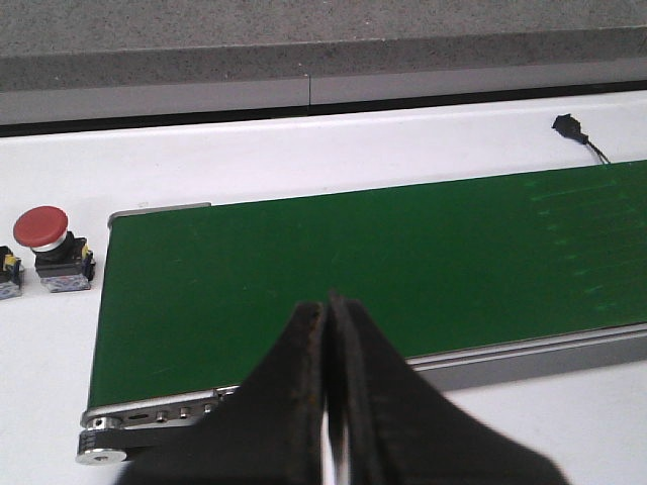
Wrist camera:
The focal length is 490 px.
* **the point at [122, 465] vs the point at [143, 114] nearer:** point at [122, 465]
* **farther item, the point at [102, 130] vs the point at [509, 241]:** point at [102, 130]
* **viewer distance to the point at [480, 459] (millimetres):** 61
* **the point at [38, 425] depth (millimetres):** 355
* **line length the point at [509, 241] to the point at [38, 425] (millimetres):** 370
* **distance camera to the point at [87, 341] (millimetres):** 398
